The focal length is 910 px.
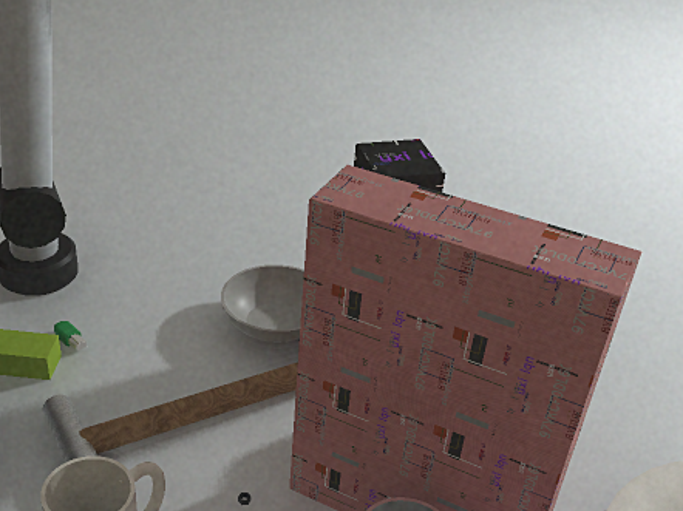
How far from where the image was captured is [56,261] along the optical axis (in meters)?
0.94

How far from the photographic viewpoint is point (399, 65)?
1538mm

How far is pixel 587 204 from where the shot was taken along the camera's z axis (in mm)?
1198

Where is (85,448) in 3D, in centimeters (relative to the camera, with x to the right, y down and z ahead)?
(-21.6, 16.3, 74.0)

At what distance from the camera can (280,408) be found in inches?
32.98

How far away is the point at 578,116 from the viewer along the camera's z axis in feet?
4.65

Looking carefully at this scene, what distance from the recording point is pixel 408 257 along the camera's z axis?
0.58 meters

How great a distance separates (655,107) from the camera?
1465mm

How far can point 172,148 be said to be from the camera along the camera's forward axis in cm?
124.4

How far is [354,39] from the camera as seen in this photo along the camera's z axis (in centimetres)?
162.3
